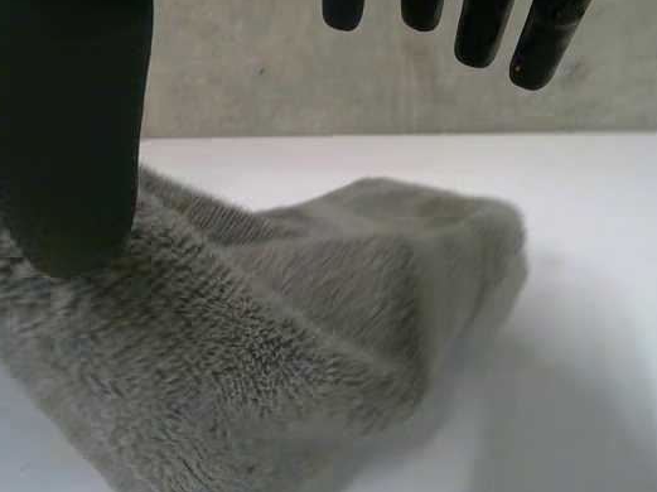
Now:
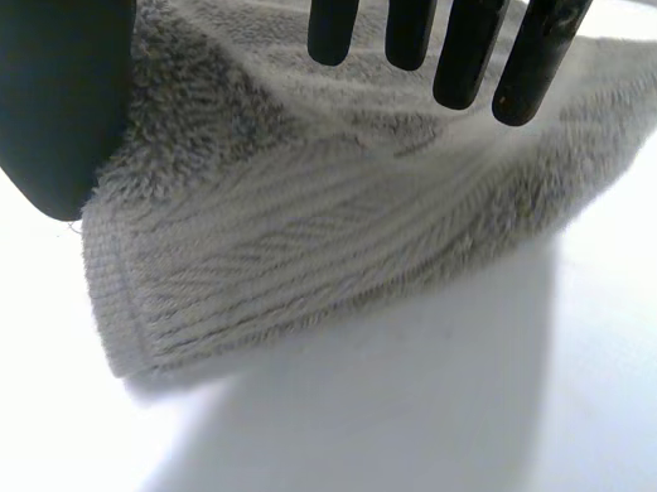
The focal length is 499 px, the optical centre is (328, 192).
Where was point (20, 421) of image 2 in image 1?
out of view
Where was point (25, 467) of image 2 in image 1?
out of view
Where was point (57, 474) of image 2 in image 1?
out of view
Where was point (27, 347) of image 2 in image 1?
out of view
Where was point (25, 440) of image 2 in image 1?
out of view
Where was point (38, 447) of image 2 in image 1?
out of view
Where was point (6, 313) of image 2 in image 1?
out of view
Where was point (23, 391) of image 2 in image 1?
out of view
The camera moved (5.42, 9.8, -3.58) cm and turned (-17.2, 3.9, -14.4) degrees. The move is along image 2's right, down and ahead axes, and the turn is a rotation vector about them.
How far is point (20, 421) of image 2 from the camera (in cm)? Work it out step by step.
Match in image 1: out of view, so can't triangulate
Depth by eye: about 25.9 cm
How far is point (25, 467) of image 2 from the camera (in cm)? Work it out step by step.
Match in image 1: out of view, so can't triangulate
Depth by eye: about 24.7 cm
